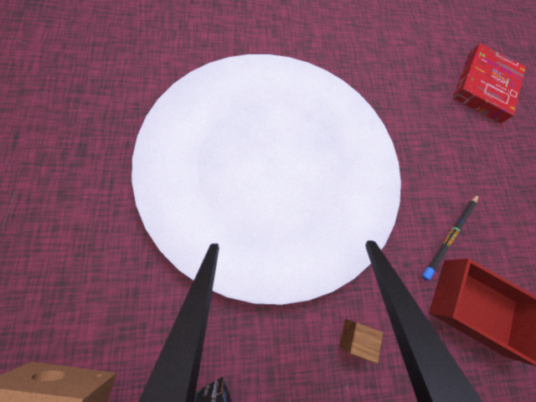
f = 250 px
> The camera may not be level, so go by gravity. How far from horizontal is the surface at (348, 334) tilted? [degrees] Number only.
90
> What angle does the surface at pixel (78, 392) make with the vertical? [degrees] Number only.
0
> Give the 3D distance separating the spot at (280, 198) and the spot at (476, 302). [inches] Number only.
8.3
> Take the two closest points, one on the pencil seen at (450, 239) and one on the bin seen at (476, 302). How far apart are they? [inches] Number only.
0.2
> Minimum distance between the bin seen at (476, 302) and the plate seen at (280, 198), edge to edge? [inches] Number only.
2.6
